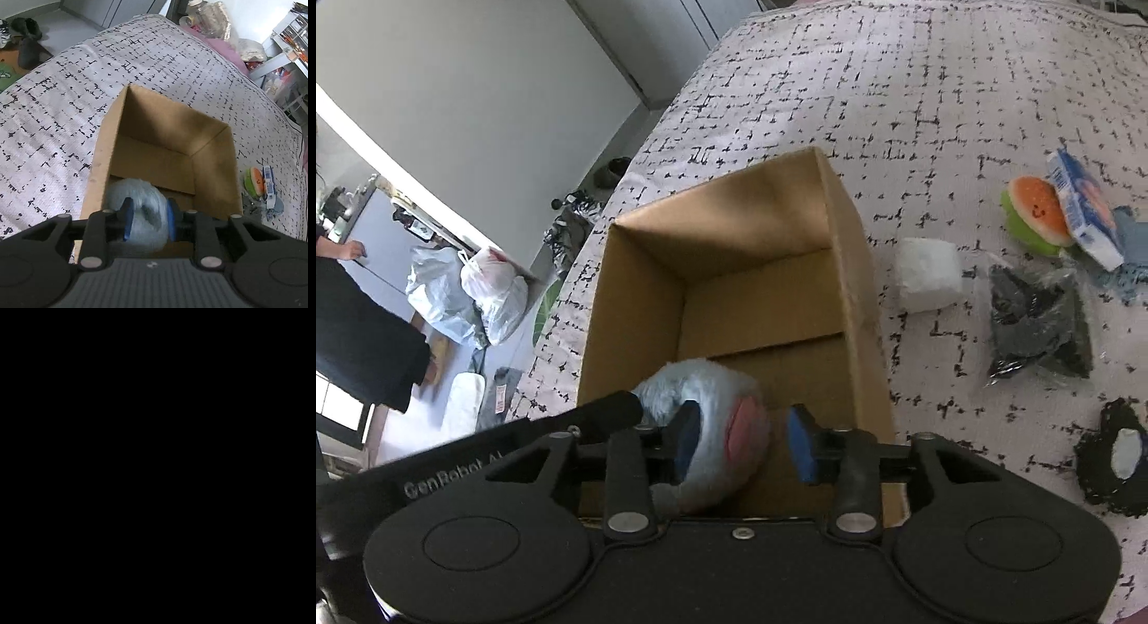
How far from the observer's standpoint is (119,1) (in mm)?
1061

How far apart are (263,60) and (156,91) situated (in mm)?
704

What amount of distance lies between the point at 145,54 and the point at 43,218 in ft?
1.347

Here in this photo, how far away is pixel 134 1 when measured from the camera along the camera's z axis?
104.2cm

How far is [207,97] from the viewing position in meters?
0.474

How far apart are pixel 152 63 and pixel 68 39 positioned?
0.955m

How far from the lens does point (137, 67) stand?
40.1 cm

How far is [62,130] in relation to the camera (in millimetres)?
259

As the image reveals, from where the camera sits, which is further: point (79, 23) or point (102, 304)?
point (79, 23)

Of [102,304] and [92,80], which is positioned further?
[92,80]

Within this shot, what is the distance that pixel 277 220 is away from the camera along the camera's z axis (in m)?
0.363

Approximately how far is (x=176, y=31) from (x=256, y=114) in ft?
1.230

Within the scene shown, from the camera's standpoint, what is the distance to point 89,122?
11.35 inches

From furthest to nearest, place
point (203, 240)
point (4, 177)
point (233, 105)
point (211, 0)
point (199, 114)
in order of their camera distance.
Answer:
point (211, 0)
point (233, 105)
point (199, 114)
point (4, 177)
point (203, 240)

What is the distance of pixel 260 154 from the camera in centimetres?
44.3

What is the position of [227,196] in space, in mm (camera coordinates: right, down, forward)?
(89, 51, 234)

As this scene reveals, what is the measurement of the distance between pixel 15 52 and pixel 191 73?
0.930 m

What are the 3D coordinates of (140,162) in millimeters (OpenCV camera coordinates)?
(-18, 12, 285)

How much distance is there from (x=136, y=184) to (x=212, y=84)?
43.6cm

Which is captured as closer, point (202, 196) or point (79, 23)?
point (202, 196)

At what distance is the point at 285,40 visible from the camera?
0.724m

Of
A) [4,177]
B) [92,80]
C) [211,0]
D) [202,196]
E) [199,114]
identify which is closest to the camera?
[4,177]

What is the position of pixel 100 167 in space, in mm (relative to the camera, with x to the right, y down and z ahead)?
(-49, 12, 184)
